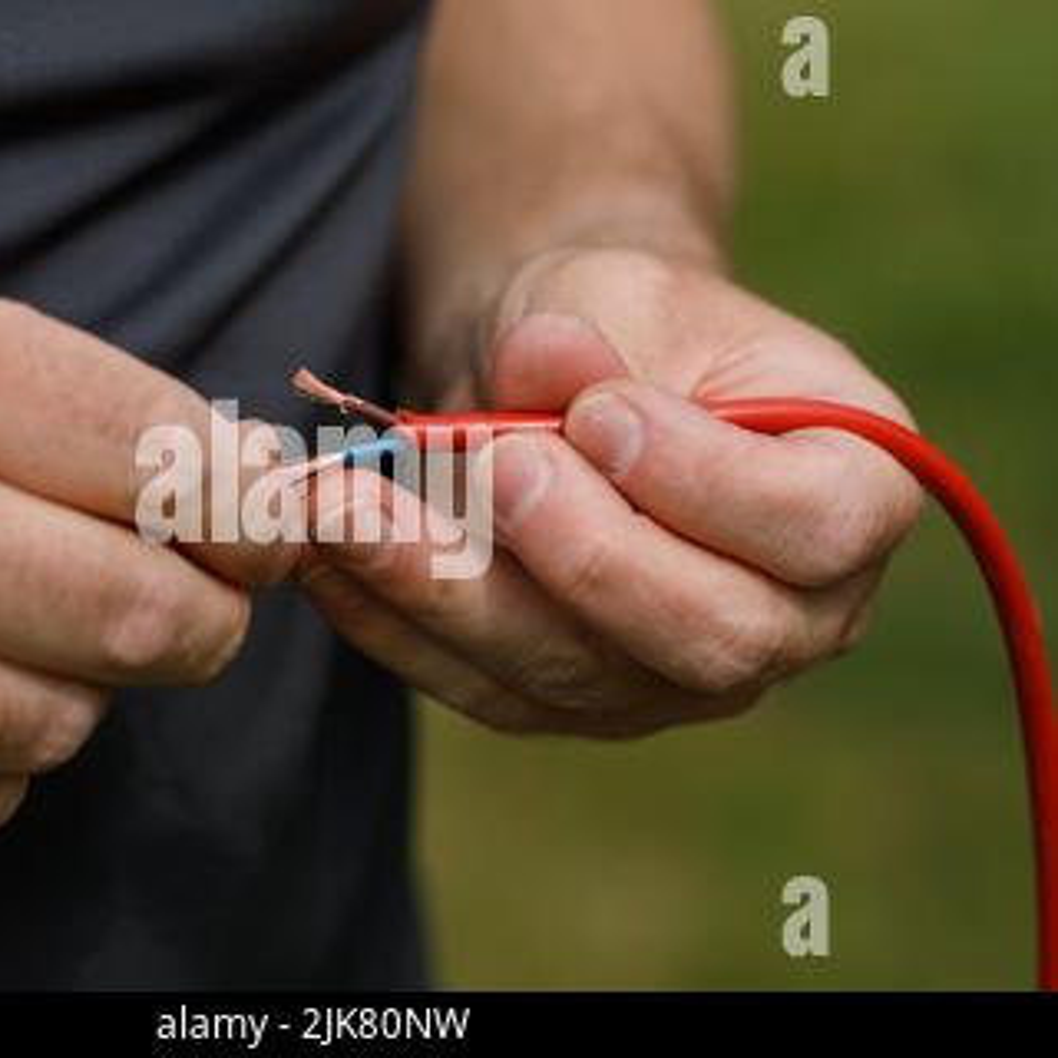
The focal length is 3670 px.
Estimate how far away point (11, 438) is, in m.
0.542
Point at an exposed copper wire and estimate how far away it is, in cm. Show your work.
Location: (342, 398)
Edges: (295, 378), (395, 424)
Span in the image = √((395 − 295)² + (424 − 378)²) = 110 px
Real span ≈ 1.8 cm
Depth = focal length × real span ÷ span in the image = 3670 × 1.8 ÷ 110 = 60.1 cm
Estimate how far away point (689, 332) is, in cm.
66.4
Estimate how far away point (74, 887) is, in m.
0.663
